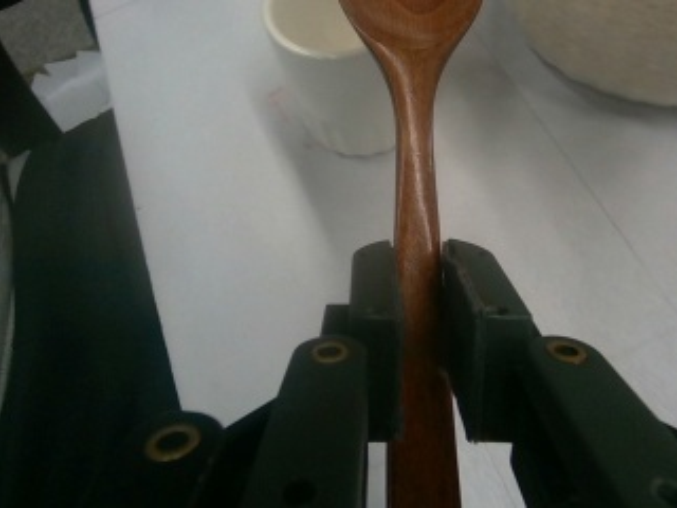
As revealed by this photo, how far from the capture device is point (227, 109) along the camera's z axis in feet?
0.830

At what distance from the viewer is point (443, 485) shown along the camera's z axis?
0.081 meters

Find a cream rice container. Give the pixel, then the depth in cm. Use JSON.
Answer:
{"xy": [669, 43], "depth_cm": 15.6}

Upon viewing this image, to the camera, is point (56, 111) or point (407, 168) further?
point (56, 111)

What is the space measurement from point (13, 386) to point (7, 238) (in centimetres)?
10.2

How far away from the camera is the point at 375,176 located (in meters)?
0.220

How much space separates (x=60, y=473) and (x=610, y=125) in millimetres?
348

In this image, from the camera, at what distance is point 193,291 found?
0.217 m

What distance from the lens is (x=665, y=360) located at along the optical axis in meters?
0.167

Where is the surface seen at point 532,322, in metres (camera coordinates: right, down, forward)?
(0.031, 0.011, 0.071)

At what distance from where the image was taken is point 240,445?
0.064 m

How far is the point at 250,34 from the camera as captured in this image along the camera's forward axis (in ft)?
0.887

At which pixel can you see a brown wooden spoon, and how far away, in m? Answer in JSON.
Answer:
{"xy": [415, 125], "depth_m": 0.101}

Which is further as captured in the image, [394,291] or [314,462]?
[394,291]

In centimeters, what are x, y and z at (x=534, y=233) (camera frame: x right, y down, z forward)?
(8.6, -0.9, 19.5)

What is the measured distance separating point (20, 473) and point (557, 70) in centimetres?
36.4

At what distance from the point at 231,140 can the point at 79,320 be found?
0.161 m

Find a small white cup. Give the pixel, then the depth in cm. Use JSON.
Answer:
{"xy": [326, 75], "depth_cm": 17.1}

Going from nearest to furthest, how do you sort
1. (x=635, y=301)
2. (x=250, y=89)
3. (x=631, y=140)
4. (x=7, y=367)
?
(x=635, y=301)
(x=631, y=140)
(x=250, y=89)
(x=7, y=367)

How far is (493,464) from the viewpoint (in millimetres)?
167
